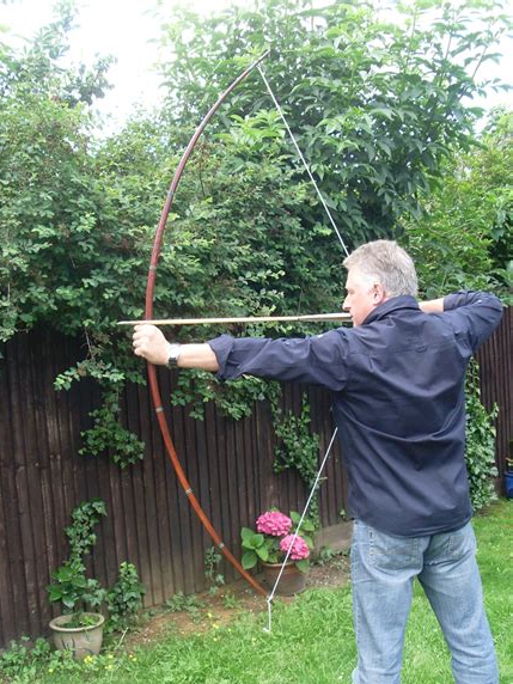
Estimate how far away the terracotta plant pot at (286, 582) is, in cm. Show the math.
Edges: (262, 579), (305, 579)
Real size ~ 28.8 cm
Size in the image = 305 - 262 = 43 px
Focal length ~ 700 px
Distance from the camera = focal length * real size / size in the image = 700 * 28.8 / 43 = 468.8 cm
